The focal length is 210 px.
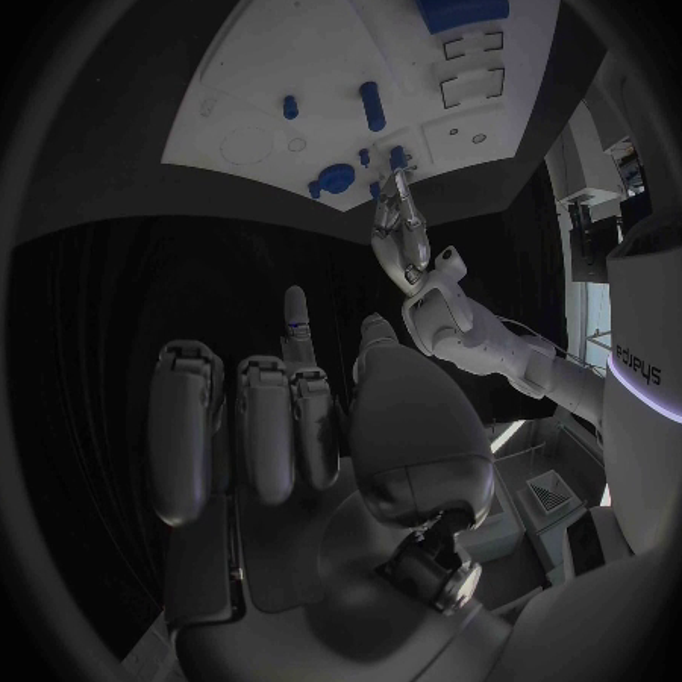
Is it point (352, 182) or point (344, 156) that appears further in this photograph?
point (352, 182)

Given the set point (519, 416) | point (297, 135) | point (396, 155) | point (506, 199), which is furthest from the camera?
point (519, 416)

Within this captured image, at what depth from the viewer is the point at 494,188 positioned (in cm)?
37.4

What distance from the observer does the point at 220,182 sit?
232 millimetres

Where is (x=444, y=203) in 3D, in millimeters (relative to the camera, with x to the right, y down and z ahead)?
(293, -310, 483)

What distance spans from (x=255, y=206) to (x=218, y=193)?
0.297 ft

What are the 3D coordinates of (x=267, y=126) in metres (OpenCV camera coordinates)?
(-0.078, -0.185, 0.164)

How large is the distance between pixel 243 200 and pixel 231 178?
0.072 metres

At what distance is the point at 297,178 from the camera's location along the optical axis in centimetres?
28.0

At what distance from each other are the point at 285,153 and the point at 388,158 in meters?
0.151

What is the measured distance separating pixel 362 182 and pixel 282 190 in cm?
14.8

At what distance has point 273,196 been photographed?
322 mm

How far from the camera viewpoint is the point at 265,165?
229mm

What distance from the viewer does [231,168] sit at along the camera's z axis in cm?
20.9

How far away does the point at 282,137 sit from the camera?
18.7 centimetres

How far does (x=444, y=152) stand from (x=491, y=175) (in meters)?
0.181

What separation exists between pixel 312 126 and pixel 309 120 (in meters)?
0.011

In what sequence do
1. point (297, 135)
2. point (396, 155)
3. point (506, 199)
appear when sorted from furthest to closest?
point (506, 199)
point (396, 155)
point (297, 135)

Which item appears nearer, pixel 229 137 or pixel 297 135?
pixel 229 137

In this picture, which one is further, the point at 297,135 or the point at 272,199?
the point at 272,199

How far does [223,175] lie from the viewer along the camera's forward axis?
0.218m

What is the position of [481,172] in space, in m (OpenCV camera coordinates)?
(0.289, -0.279, 0.306)

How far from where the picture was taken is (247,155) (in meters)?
0.197
